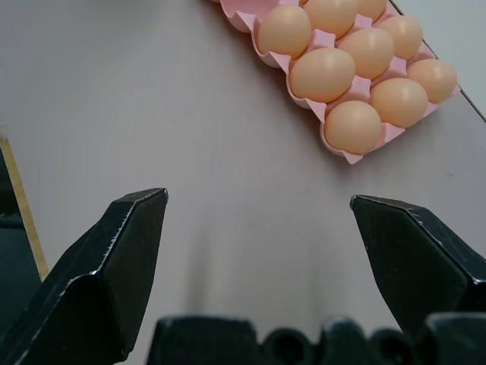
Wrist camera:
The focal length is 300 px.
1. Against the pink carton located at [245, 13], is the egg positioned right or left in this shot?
right
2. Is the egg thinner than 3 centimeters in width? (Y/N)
N
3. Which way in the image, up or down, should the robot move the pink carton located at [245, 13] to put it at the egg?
down
